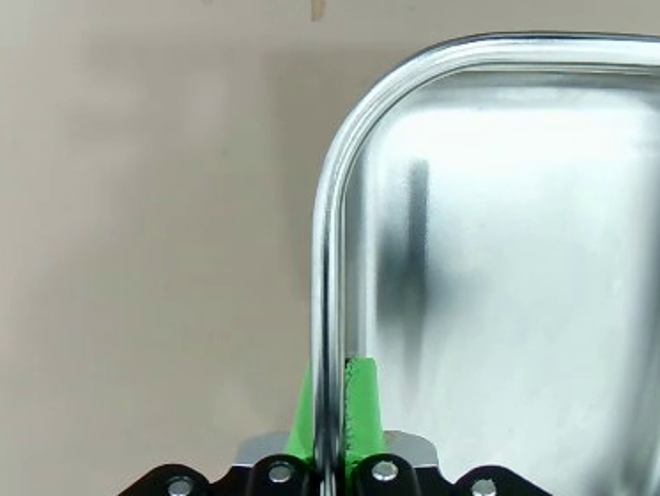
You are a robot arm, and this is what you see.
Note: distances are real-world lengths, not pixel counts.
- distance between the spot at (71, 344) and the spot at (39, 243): 57 millimeters.
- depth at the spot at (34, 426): 336 millimeters.
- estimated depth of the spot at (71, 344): 326 millimeters.
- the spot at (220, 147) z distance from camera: 308 millimeters.
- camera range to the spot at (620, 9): 302 millimeters.
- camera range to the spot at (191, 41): 297 millimeters.
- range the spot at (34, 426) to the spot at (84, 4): 235 millimeters.
